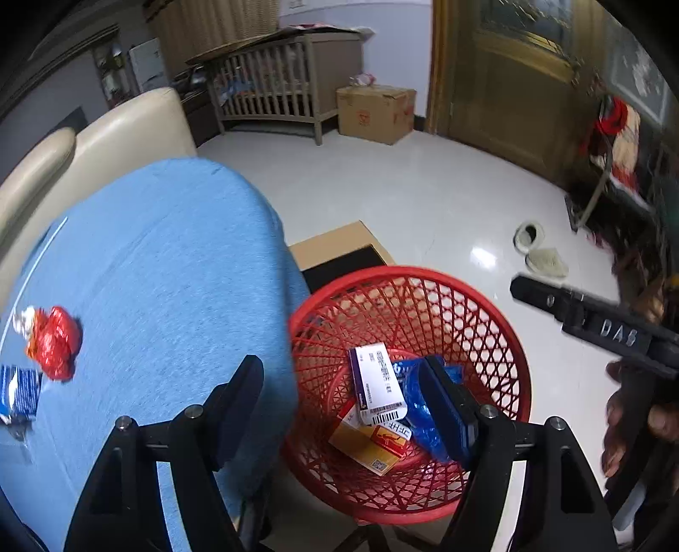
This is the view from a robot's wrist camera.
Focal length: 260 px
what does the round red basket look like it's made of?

it looks like it's made of plastic.

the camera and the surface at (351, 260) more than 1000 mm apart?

No

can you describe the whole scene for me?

it's an indoor room with a pale shiny floor, a table covered in blue cloth and a red basket holding some small packages. a crib, a cardboard box and a brown door are in the background. black gripper fingers reach in from the bottom, and another black device is held at the right.

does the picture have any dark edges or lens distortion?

yes, dark corners and fisheye-like bending

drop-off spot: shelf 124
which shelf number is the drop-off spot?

shelf 124

